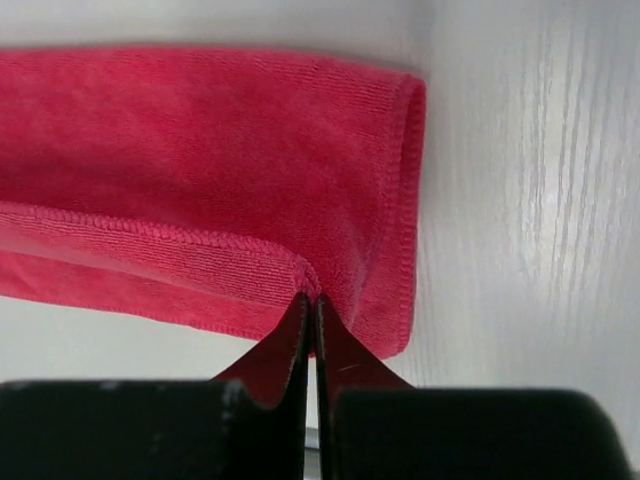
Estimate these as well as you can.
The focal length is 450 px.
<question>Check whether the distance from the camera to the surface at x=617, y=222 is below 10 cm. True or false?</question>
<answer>False</answer>
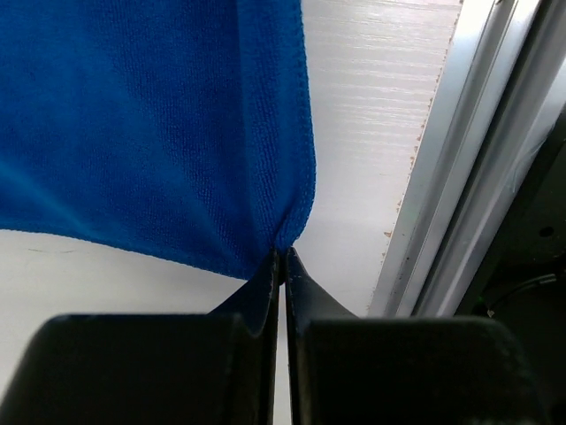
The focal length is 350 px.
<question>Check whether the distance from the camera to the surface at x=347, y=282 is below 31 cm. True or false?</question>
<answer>True</answer>
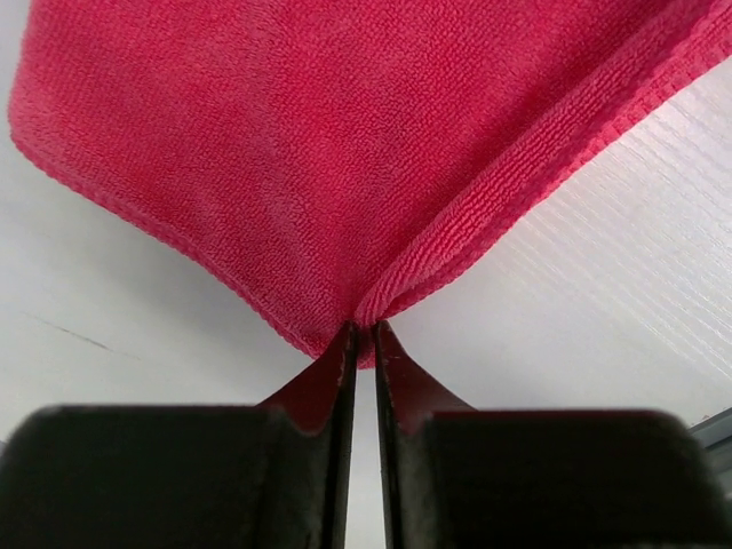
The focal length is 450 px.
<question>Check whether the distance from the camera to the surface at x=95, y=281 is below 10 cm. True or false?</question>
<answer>False</answer>
